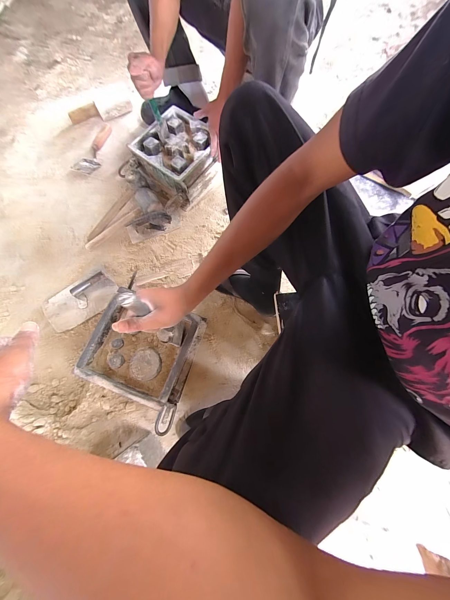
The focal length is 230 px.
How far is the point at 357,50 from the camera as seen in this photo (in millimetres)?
1039

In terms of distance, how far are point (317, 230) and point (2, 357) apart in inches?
17.98

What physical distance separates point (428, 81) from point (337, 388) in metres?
0.302

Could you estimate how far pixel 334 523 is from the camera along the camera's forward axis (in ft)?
0.681

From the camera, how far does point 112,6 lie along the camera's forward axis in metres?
1.121

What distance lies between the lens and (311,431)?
0.260 meters

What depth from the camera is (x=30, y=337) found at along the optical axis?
23.1 cm

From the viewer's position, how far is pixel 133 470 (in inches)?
5.76

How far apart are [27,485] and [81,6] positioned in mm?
1899

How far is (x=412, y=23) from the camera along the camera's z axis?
3.829 ft

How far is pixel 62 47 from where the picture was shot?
40.04 inches

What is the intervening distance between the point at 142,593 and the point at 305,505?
16.4 cm

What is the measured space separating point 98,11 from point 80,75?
47.2cm

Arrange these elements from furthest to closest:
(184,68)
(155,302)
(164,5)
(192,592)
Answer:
1. (184,68)
2. (164,5)
3. (155,302)
4. (192,592)

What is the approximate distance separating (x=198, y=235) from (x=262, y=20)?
0.487 meters

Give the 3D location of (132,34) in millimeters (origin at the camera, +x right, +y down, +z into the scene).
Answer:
(-435, -1247, 1057)

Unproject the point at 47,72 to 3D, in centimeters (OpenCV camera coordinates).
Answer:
(-76.3, -97.7, 96.7)

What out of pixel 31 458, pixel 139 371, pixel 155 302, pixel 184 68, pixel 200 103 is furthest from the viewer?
pixel 200 103

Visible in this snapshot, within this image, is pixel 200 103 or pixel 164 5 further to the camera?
pixel 200 103

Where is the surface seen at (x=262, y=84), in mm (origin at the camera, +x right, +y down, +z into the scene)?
(59, -341, 357)

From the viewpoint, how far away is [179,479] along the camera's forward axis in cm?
14.8

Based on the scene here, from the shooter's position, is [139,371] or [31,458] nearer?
[31,458]
